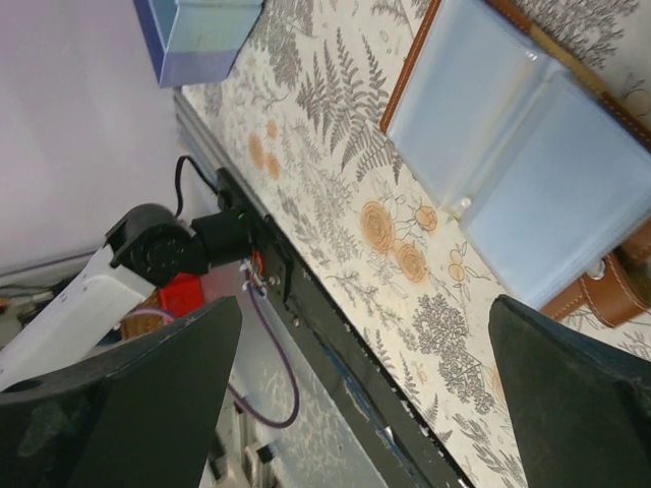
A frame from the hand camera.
Q1. Tell me how far into the scene point (471, 118) sits, measured from the camera. A rough figure will do. Answer in a sentence.
A1. The range from the camera to point (471, 118) is 210 mm.

Q2. Tell me how far into the scene point (600, 319) sits, measured from the camera. A rough figure will do. Answer in a sentence.
A2. The range from the camera to point (600, 319) is 173 mm.

Q3. Tell me how far into the scene point (470, 467) sits, measured from the camera. A rough figure will do. Answer in a sentence.
A3. The range from the camera to point (470, 467) is 304 mm.

Q4. Tell me how far into the scene point (596, 259) sits, measured from the camera. A rough figure will do. Answer in a sentence.
A4. The range from the camera to point (596, 259) is 171 mm.

Q5. Tell me how far into the scene point (262, 384) sits, measured from the camera. A rough figure will do. Answer in a sentence.
A5. The range from the camera to point (262, 384) is 738 mm.

